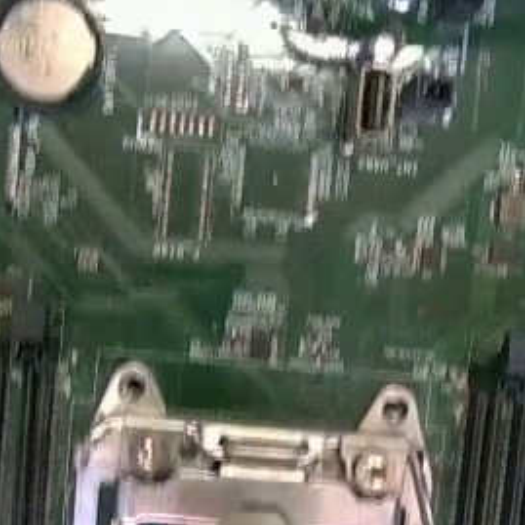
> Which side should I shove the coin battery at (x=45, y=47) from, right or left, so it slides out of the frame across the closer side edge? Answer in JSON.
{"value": "right"}
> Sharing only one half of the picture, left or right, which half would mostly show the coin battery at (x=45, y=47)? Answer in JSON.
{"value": "left"}
